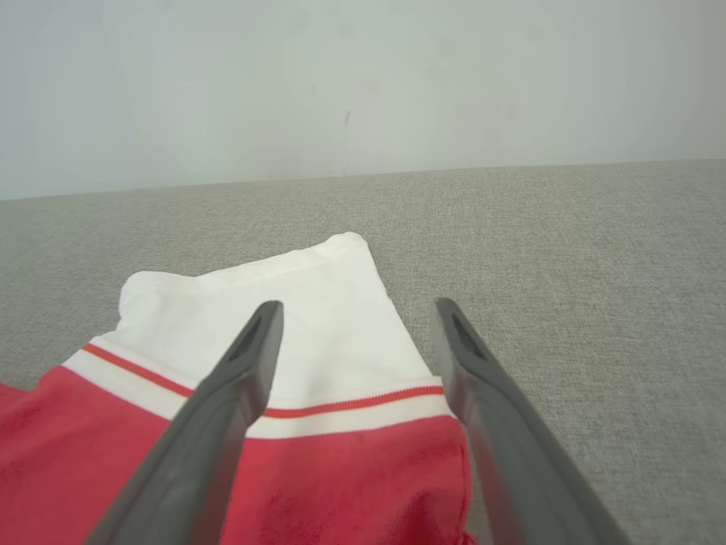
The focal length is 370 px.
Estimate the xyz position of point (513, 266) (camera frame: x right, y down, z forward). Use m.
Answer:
(0.076, -0.003, 0.187)

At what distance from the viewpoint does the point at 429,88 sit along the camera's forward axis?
0.418m

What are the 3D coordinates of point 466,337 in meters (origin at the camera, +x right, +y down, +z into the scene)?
(0.026, 0.017, 0.093)

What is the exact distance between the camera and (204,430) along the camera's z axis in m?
0.069

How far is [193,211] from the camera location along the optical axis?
306 millimetres

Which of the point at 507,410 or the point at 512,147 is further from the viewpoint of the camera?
the point at 512,147

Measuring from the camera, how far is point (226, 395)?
0.254 ft

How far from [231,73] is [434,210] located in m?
0.341

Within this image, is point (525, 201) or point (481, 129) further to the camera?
point (481, 129)

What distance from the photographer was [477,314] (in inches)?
6.51

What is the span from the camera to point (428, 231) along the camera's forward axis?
0.227 metres

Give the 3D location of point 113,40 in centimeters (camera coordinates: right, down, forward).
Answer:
(-29.3, -27.3, 45.2)

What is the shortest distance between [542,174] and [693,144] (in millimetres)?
252

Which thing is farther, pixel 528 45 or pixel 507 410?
pixel 528 45

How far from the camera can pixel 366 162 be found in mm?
482

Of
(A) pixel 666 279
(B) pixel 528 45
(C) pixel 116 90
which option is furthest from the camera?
(C) pixel 116 90

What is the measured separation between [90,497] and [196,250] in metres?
0.160

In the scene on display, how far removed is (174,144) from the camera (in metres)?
0.516

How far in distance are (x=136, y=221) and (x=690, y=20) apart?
52.0cm

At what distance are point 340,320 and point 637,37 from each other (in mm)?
404

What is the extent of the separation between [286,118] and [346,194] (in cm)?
23.3

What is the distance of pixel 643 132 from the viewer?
1.295 feet

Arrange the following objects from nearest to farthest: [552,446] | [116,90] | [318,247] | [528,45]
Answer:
[552,446] < [318,247] < [528,45] < [116,90]
